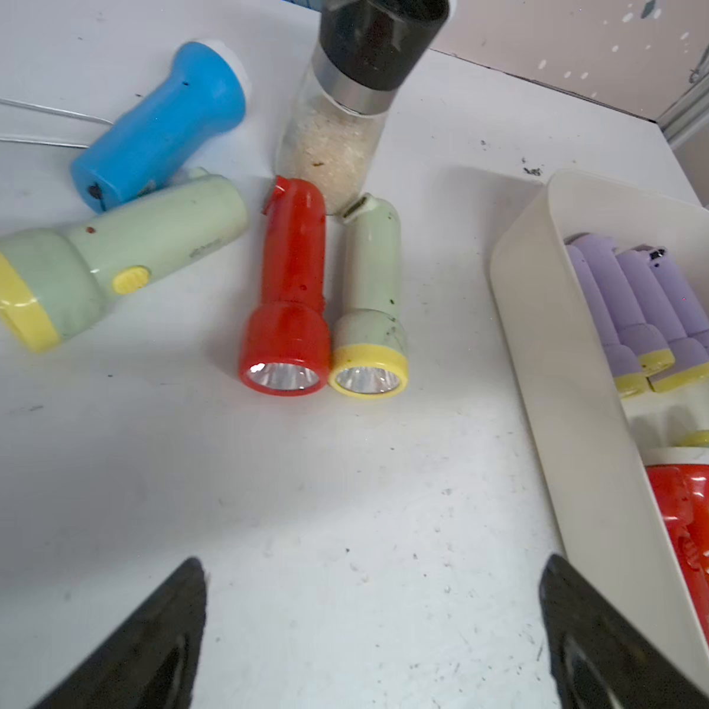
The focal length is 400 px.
Input: gripper pushed 20 cm where it points... still short of the red flashlight located at [285, 355]?
1) No
2) Yes
Output: 1
Input: gripper pushed 10 cm where it points... still short of the jar located at [375, 35]?
1) No
2) Yes
Output: 2
Input: distance left right from fingers to the red flashlight located at [285, 355]?
1) left by 4.0 cm
2) right by 4.0 cm
Output: 1
Input: How far should the hand move laterally to line up with the jar located at [375, 35]?
Output: right by 0.2 cm
